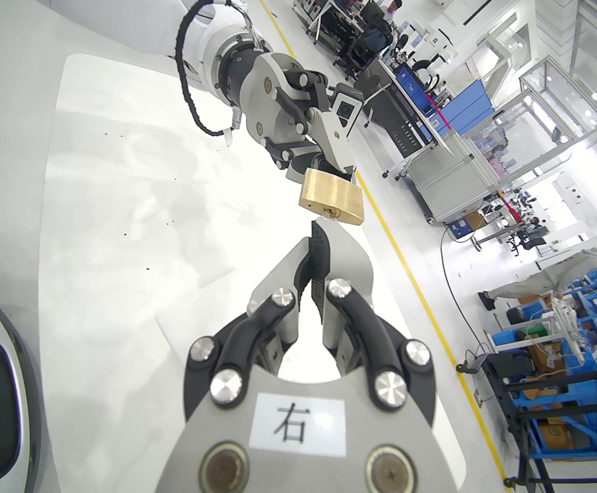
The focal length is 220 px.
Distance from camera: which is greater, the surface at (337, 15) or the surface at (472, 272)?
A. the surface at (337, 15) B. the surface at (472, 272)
A.
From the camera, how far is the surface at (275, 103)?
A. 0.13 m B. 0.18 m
B.
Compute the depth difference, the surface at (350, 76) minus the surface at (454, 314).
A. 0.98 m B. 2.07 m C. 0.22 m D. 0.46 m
B.
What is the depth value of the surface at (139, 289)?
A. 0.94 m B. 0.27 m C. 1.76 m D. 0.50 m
B.
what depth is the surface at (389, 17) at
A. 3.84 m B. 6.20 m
A.
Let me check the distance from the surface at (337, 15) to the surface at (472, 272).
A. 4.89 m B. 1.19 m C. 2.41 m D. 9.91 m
A.
